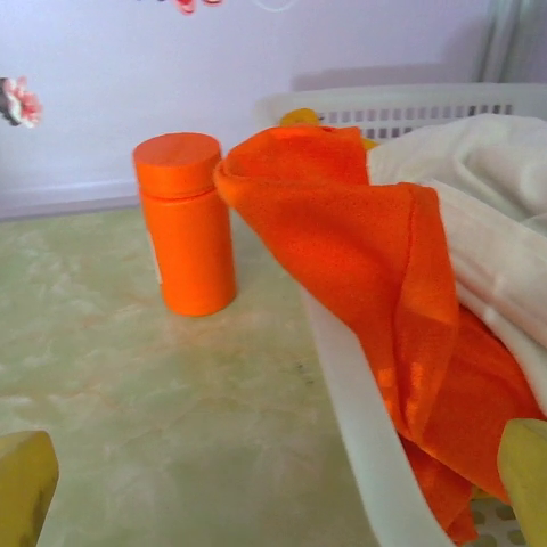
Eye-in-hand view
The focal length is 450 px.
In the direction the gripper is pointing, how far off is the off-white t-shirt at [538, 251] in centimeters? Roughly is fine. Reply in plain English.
9 cm ahead.
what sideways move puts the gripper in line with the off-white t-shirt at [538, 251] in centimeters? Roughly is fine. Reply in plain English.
Maybe 10 cm right.
